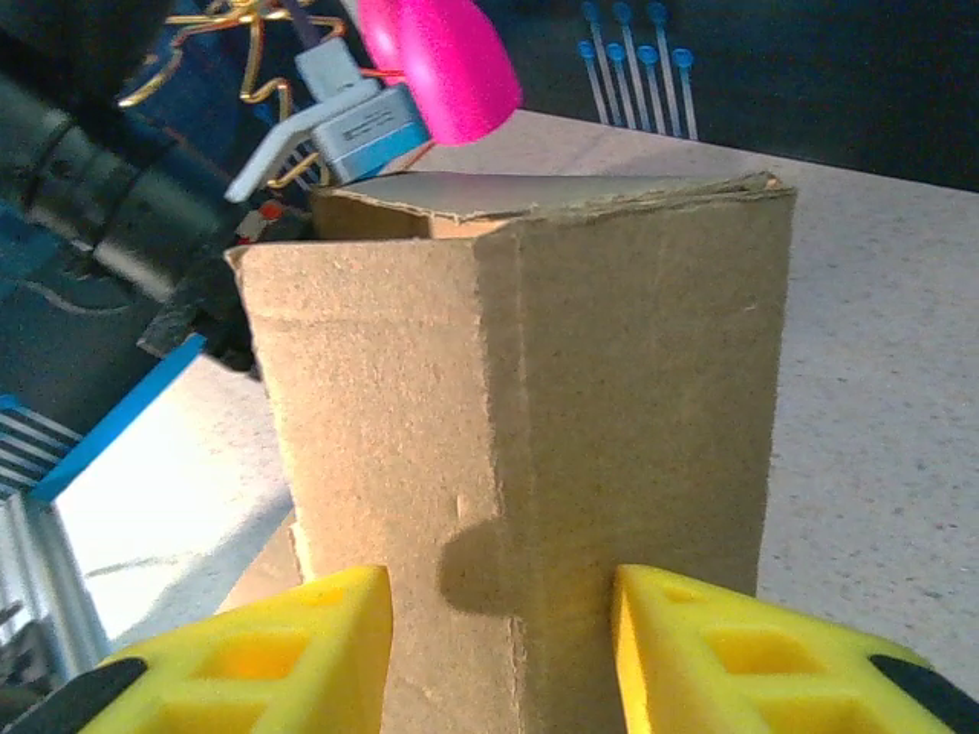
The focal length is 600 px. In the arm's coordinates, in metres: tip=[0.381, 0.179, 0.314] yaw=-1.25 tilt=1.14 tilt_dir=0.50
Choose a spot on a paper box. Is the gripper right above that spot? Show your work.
Paper box: at (522, 370)
Spot straight below the gripper: (500, 595)
Error right in the image ≈ 0.015 m
Error up in the image ≈ 0.018 m
Image right, in the arm's axes = (cos(yaw), sin(yaw)) = (cos(-1.25), sin(-1.25)) = (0.315, -0.949)
Image up, in the arm's axes = (-sin(yaw), cos(yaw)) = (0.949, 0.315)
Move = error right * image right + error up * image up = 0.015 * (0.315, -0.949) + 0.018 * (0.949, 0.315) = (0.022, -0.009) m
New position = tip + move = (0.381, 0.179) + (0.022, -0.009) = (0.403, 0.170) m
Length of the move = sqrt(0.022^2 + (-0.009)^2) = 0.024 m
Lined up (within 0.02 m)? 0.024 >= 0.02, so no
